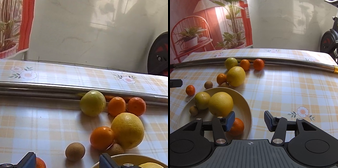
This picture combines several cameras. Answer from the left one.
(1) Before the grasp: does the brown round fruit @ 74,151 fit within a 4 cm grip aperture? Return a boolean.
Solution: True
(2) How far should the jaws open to grab the orange @ 102,137?
Solution: Approximately 4.1 cm
(3) Figure out whether the greenish citrus @ 92,103 or the orange @ 102,137 is nearer the camera.
Solution: The orange
(4) Estimate the greenish citrus @ 92,103's real width, not how big it looks in the image.
Solution: Approximately 4.9 cm
